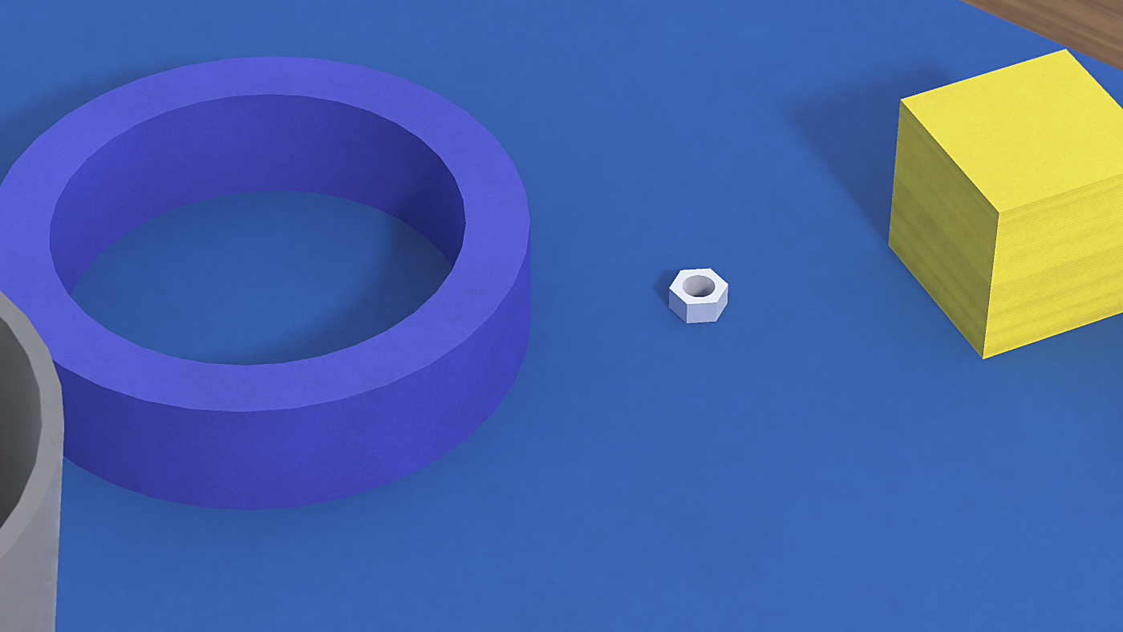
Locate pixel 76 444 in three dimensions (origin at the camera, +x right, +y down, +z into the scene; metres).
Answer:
(-0.086, 0.023, 0.621)

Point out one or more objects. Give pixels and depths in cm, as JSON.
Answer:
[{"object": "nut", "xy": [701, 287], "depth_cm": 65.8}]

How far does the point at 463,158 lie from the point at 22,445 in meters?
0.17

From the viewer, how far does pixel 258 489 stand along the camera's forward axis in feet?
2.01

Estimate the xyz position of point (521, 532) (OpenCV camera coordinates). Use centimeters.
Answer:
(-0.7, 3.8, 61.3)

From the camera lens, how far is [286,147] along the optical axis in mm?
674

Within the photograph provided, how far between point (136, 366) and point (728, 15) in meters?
0.17

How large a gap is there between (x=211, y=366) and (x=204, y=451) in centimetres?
1.5

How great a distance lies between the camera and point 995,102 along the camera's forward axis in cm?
64.6

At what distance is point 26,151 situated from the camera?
0.65 m

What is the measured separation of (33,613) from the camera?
480 mm

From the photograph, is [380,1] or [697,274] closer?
[697,274]

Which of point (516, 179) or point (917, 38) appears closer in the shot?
point (516, 179)

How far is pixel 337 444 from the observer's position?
2.002 feet

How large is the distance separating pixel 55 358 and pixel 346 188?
3.47 inches

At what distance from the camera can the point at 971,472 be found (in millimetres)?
624

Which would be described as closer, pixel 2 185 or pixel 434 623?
pixel 434 623

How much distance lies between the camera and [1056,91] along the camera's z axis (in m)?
0.65
